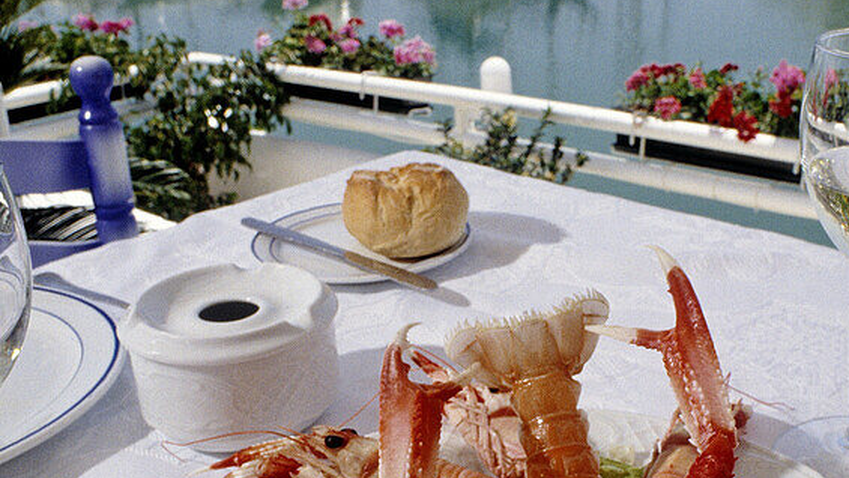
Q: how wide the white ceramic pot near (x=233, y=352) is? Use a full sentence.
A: Side to side, the width of the white ceramic pot near (x=233, y=352) is about 0.10 metres.
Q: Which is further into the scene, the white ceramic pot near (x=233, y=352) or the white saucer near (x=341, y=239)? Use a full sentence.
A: Seen from the camera, of the white ceramic pot near (x=233, y=352) and the white saucer near (x=341, y=239) the further one is the white saucer.
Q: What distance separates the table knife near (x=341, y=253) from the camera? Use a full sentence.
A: Looking through the camera, the table knife near (x=341, y=253) is about 0.76 metres away.
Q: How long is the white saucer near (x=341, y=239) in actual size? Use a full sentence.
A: Measured end to end, the white saucer near (x=341, y=239) is approximately 0.14 metres.
